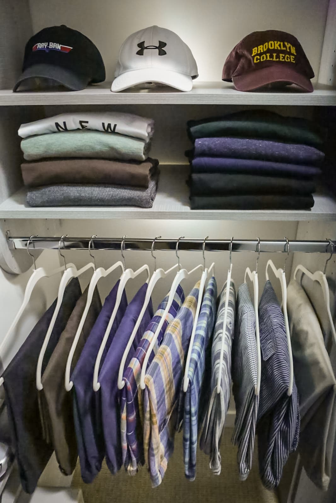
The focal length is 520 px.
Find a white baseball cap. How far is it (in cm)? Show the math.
Pixel: (155, 60)
Opposite edges: (118, 61), (194, 60)
Size in the image = √((194 - 118)² + (61 - 60)²) = 76 px
Actual size ≈ 15.9 cm
Distance from the camera = focal length × actual size / size in the image = 520 × 15.9 / 76 = 108.8 cm
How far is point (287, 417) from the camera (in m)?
1.020
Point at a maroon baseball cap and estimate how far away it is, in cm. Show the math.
Pixel: (268, 62)
Opposite edges: (224, 63), (309, 63)
Size in the image = 309 - 224 = 85 px
Actual size ≈ 17.4 cm
Distance from the camera = focal length × actual size / size in the image = 520 × 17.4 / 85 = 106.4 cm
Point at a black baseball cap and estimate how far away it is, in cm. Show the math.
Pixel: (62, 59)
Opposite edges: (25, 55), (103, 64)
Size in the image = √((103 - 25)² + (64 - 55)²) = 79 px
Actual size ≈ 16.5 cm
Distance from the camera = focal length × actual size / size in the image = 520 × 16.5 / 79 = 108.6 cm
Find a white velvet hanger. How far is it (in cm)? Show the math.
Pixel: (283, 291)
Opposite edges: (285, 237), (289, 396)
Size in the image = √((289 - 285)² + (396 - 237)²) = 159 px
Actual size ≈ 33.8 cm
Distance from the camera = focal length × actual size / size in the image = 520 × 33.8 / 159 = 110.5 cm
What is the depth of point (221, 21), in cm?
121.5
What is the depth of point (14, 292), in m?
1.249
